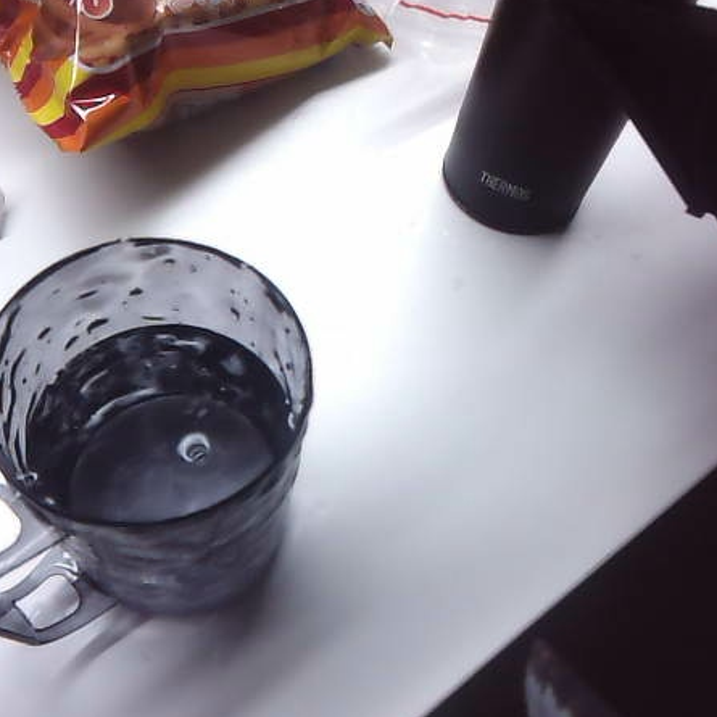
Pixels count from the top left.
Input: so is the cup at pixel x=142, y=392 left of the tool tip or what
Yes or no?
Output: Yes
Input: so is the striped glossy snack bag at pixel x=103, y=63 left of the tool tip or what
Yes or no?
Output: Yes
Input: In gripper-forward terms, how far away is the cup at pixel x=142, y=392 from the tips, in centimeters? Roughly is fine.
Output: 14 centimeters
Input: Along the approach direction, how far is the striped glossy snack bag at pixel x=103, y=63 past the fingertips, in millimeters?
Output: 229 millimeters
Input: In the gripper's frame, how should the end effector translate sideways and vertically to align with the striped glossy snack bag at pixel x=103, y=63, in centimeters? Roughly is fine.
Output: 7 centimeters to the left, 5 centimeters up
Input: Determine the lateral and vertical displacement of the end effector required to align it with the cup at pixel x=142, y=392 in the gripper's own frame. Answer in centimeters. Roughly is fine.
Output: 4 centimeters to the left, 4 centimeters down
